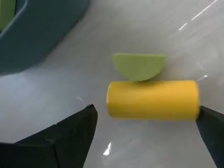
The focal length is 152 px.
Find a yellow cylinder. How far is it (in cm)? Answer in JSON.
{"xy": [153, 99], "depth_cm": 10.6}
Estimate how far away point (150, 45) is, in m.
0.13
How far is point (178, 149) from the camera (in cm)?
13.6
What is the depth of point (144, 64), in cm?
10.8
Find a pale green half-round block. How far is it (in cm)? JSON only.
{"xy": [138, 66], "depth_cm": 10.9}
